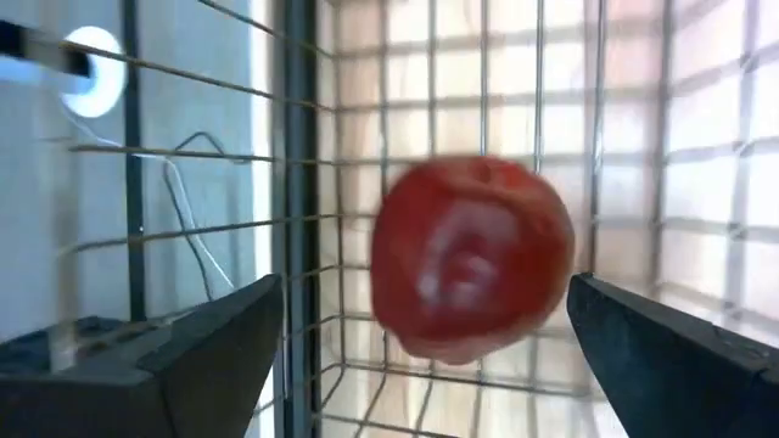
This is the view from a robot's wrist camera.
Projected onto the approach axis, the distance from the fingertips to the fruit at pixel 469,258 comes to 2.2 cm.
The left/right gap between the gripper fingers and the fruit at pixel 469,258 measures 1.5 cm right.
